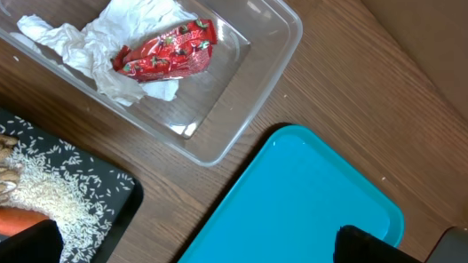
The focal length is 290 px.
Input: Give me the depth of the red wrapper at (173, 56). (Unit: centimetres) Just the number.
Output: 30.8
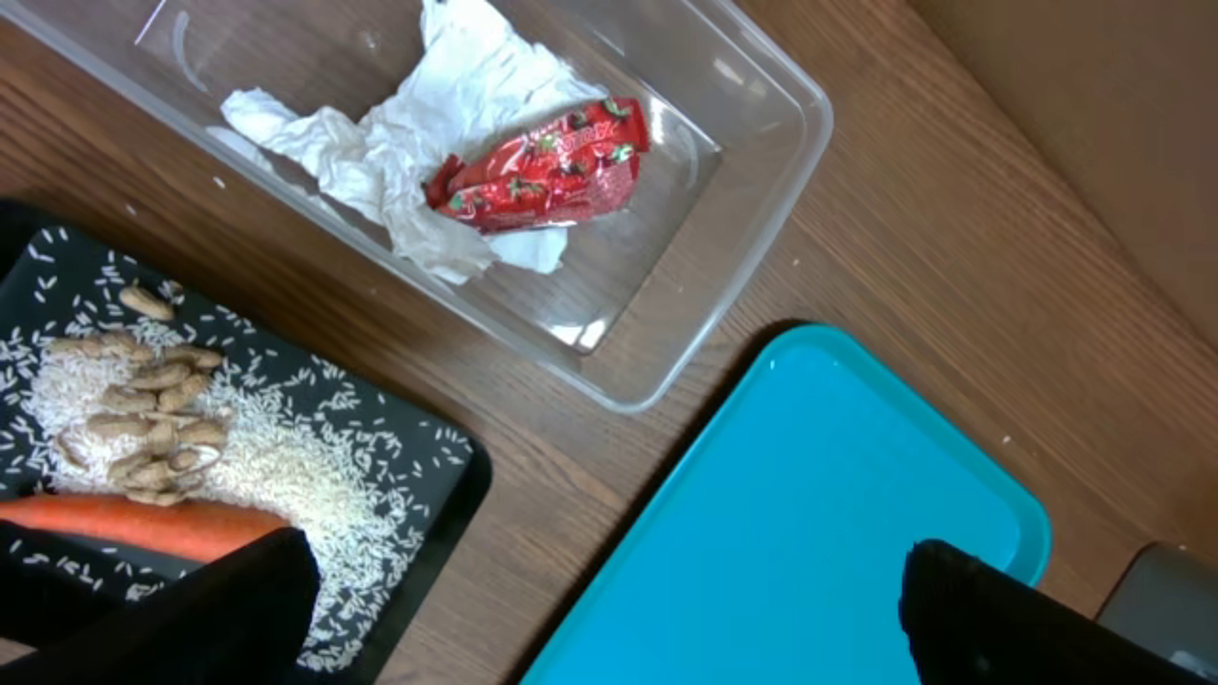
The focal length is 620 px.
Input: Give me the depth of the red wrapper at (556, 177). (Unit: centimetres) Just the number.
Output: 30.8
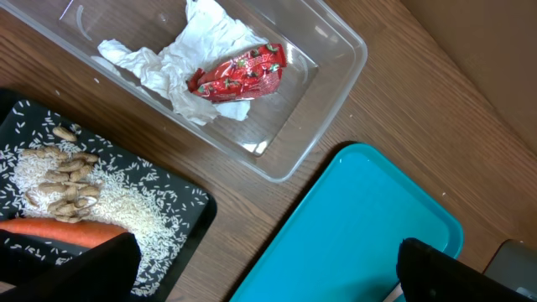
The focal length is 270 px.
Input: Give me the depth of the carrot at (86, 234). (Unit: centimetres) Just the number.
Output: 32.0
